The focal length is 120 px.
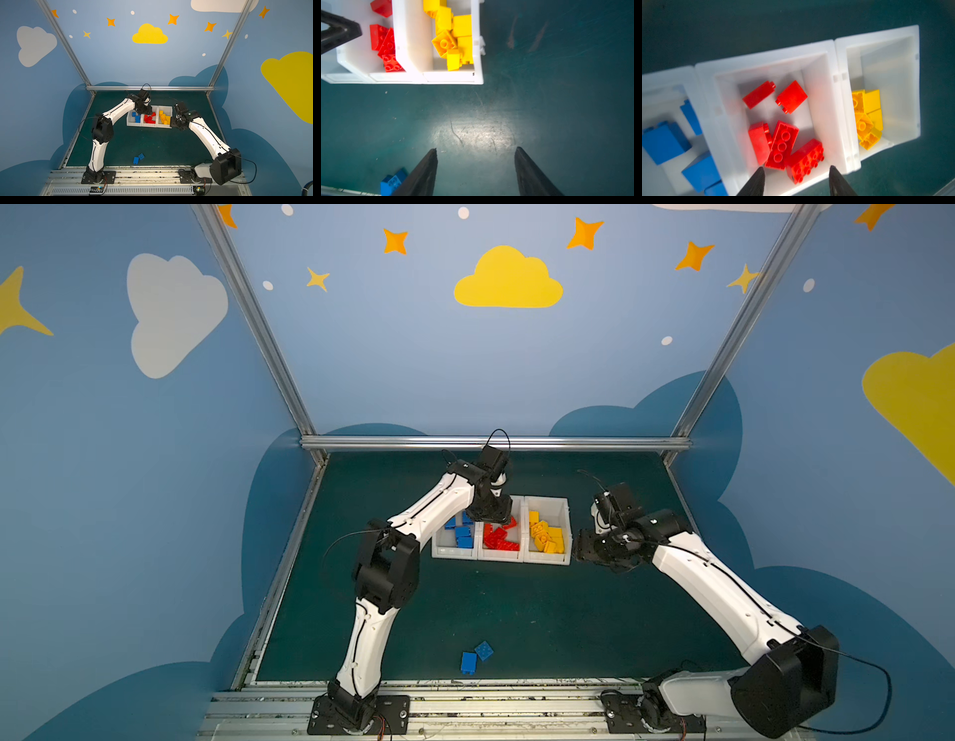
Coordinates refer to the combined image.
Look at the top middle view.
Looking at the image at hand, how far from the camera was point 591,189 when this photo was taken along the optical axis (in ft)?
0.797

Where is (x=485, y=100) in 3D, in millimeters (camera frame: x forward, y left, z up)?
(246, -17, -3)

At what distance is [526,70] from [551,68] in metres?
0.041

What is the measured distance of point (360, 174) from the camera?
1.088 feet

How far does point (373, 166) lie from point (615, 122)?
0.530 m

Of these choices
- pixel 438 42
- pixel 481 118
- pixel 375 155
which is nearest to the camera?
pixel 438 42

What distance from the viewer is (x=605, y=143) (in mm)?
226

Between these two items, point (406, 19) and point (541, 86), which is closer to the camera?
point (406, 19)

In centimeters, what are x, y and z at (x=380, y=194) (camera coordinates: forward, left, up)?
(33.1, 26.0, -23.8)

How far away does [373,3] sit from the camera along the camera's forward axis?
21.9cm

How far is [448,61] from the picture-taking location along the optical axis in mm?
197

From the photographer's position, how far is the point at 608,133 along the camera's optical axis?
8.75 inches

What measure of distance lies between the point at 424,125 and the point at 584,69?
0.329 metres

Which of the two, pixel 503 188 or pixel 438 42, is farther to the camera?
pixel 503 188

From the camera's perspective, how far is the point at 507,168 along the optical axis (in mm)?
262

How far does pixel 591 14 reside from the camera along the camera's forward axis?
19.5 centimetres

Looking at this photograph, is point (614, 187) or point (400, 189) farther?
point (614, 187)

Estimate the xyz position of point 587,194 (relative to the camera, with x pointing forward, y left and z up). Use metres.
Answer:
(0.245, -0.202, -0.165)

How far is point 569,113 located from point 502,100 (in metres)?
0.119

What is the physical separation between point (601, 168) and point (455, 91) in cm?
29.7

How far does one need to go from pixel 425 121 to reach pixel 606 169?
0.355m

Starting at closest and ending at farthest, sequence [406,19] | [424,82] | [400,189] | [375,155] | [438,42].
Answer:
[400,189]
[406,19]
[438,42]
[424,82]
[375,155]

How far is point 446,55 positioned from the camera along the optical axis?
20.2cm
